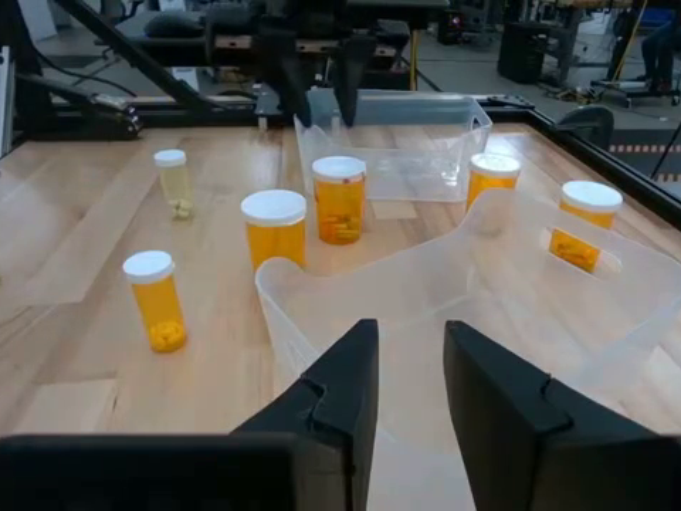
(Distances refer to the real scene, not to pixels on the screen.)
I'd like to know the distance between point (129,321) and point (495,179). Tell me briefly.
About 30.4 centimeters, straight-line.
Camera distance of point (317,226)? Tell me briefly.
About 44.3 centimeters from the camera.
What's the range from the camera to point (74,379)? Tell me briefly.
Roughly 28.0 centimeters.
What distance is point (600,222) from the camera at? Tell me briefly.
Close to 32.7 centimeters.
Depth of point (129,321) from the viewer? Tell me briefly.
32.5 centimeters from the camera.
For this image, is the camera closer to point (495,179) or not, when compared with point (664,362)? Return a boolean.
False
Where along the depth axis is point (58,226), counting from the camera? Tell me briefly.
About 43.9 centimeters from the camera.
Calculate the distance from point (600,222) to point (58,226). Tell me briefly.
roughly 46.5 centimeters
